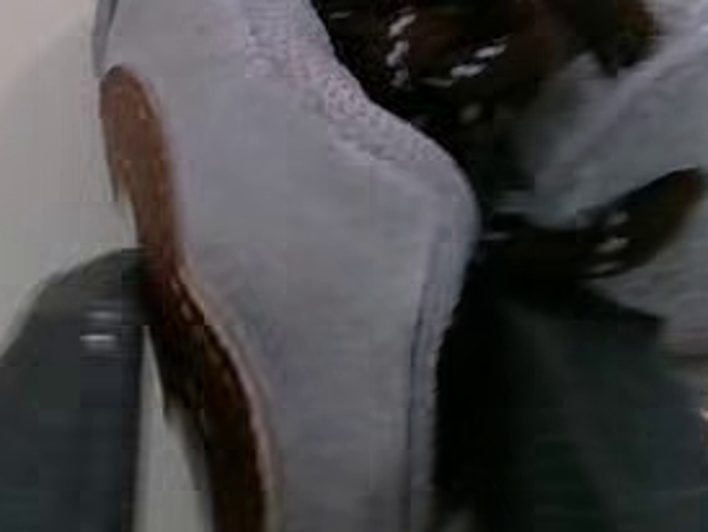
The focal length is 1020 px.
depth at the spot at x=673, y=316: 8 cm
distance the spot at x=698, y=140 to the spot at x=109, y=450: 5 cm
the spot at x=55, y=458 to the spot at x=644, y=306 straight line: 5 cm
